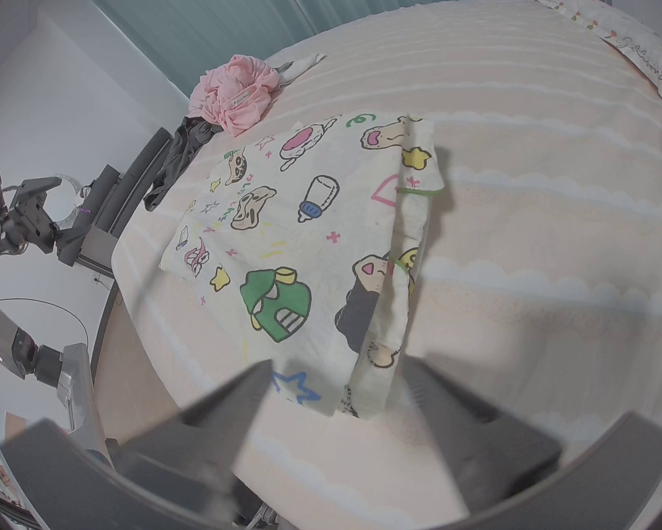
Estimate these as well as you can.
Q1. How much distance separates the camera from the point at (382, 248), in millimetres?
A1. 107 mm

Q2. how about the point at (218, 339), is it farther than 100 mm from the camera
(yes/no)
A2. yes

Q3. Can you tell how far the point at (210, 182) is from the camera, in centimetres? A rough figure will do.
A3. 24 cm

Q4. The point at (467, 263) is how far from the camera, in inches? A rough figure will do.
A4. 5 in

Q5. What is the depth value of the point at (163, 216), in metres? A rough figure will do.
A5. 0.41 m

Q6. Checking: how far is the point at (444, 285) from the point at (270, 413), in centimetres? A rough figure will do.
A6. 15 cm

